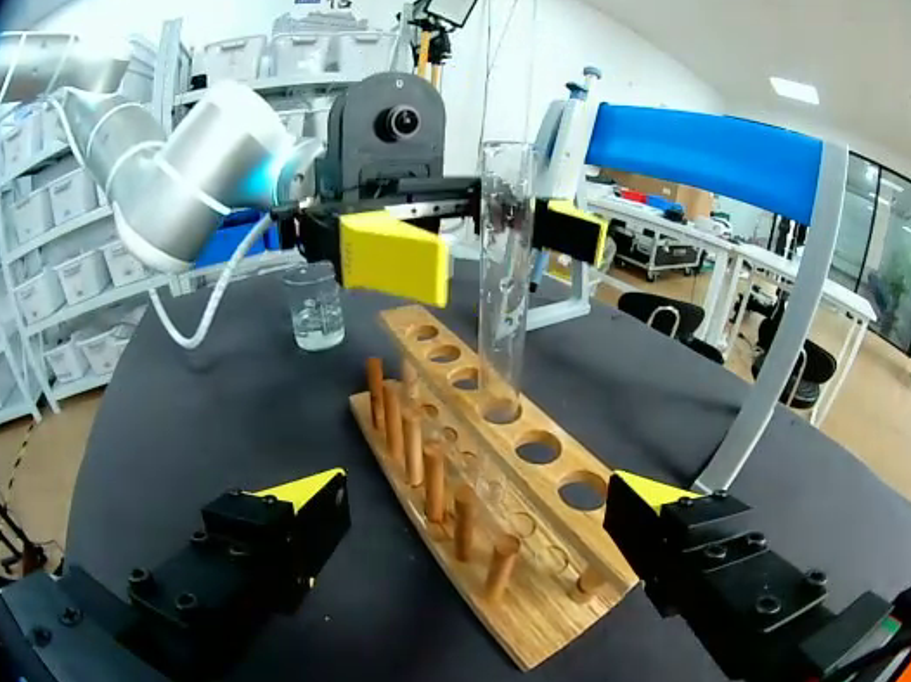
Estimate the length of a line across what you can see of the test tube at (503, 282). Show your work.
Real size ≈ 1.8 cm
Edges: (481, 282), (527, 283)
Apparent size = √((527 − 481)² + (283 − 282)²) = 46 px
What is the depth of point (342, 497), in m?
0.10
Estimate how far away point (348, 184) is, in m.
0.18
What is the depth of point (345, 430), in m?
0.28
